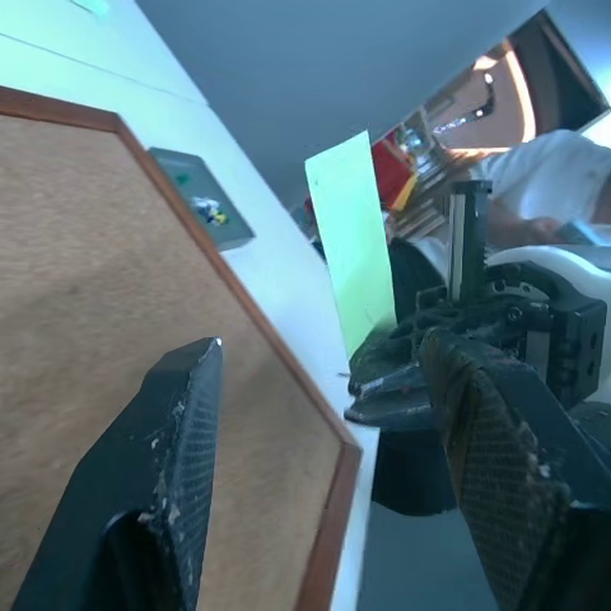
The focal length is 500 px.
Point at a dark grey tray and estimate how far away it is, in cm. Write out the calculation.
Position in the image: (189, 172)
Endpoints: (172, 150), (239, 244)
Size in pixels = sqrt((239 - 172)^2 + (244 - 150)^2) = 115 px
Actual size ≈ 9.8 cm
Depth = focal length * actual size / size in pixels = 500 * 9.8 / 115 = 42.6 cm
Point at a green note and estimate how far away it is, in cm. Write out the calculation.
Position in the image: (341, 178)
Endpoints: (336, 146), (367, 335)
Size in pixels = sqrt((367 - 336)^2 + (335 - 146)^2) = 192 px
Actual size ≈ 5.9 cm
Depth = focal length * actual size / size in pixels = 500 * 5.9 / 192 = 15.4 cm
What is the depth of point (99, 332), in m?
0.21
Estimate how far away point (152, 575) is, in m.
0.06
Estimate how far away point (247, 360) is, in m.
0.31
